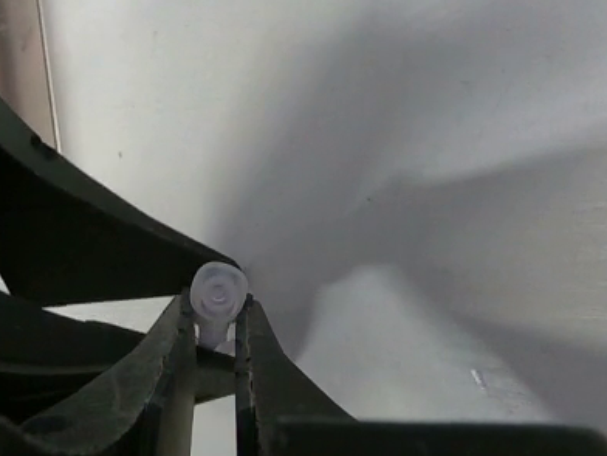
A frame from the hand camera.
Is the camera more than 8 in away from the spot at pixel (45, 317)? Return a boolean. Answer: false
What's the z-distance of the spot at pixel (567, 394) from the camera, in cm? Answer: roughly 12.7 cm
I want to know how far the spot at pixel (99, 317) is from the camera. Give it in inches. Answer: roughly 12.6 in
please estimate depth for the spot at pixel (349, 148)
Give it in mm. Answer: roughly 166 mm
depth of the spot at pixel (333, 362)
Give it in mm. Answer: roughly 181 mm
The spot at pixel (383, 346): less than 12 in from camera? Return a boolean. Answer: true
